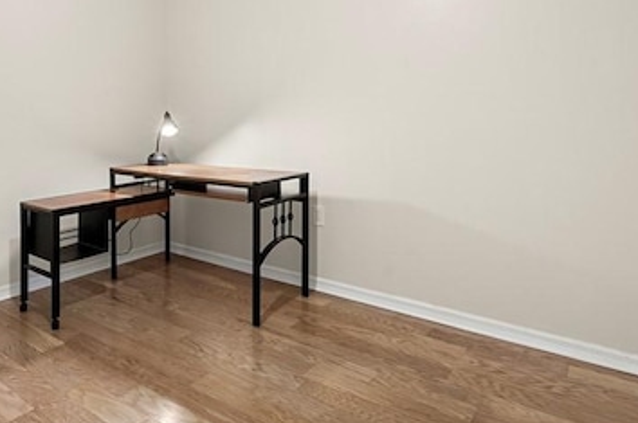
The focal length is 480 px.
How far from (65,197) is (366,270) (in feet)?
5.91

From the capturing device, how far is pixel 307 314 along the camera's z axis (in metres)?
2.66

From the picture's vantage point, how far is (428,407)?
1.92 metres

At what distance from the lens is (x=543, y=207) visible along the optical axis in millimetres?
2378

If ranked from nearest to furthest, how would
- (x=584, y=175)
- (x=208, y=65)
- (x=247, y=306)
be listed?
1. (x=584, y=175)
2. (x=247, y=306)
3. (x=208, y=65)

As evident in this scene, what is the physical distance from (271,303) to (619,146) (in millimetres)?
1750

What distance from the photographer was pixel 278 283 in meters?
3.09

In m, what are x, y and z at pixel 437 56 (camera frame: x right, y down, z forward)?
(0.56, -0.79, 2.49)

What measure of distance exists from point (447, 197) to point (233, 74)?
5.12ft

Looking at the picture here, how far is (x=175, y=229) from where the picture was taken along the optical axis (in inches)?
142

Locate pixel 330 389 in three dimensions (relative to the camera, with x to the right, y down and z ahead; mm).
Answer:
(19, 674, 1968)

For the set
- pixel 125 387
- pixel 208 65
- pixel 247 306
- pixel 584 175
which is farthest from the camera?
pixel 208 65

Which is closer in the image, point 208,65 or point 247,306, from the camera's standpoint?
point 247,306

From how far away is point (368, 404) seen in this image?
1901 mm

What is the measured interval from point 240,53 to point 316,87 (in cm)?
63

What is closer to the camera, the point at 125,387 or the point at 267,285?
the point at 125,387

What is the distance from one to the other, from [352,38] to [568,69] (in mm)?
1030

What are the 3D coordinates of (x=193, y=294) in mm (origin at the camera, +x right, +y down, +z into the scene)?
(-757, 483, 2800)

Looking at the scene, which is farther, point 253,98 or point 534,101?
point 253,98

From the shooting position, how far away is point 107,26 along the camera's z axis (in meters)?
2.92

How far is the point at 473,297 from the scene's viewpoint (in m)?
2.59

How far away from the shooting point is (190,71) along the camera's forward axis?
330cm

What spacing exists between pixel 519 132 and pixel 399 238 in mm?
783
